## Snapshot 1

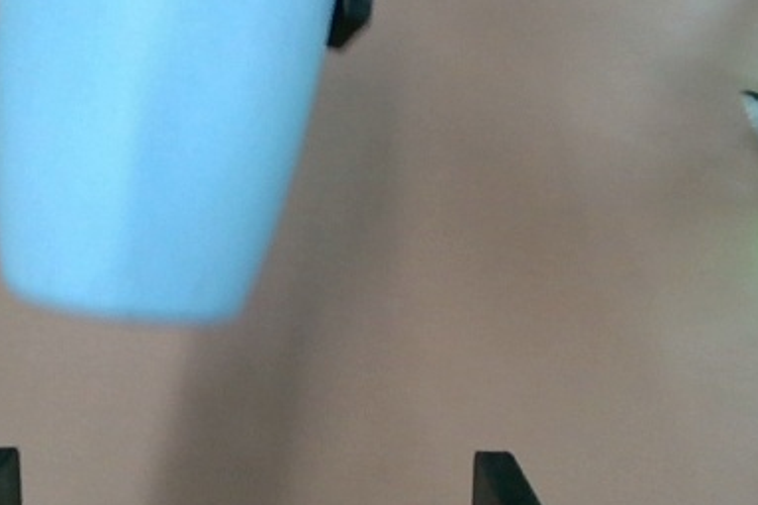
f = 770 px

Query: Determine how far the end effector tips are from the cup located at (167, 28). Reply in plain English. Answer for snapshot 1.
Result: 93 mm away.
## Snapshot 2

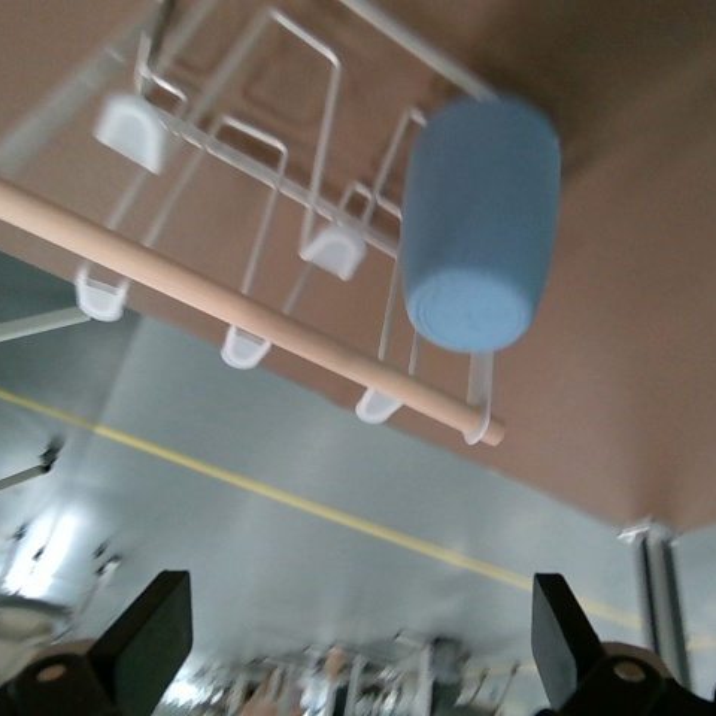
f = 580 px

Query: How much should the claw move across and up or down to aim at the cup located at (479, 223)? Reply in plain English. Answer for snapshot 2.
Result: Jog 43 mm right and 115 mm up.
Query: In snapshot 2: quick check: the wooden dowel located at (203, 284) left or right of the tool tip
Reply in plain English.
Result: The wooden dowel located at (203, 284)? left.
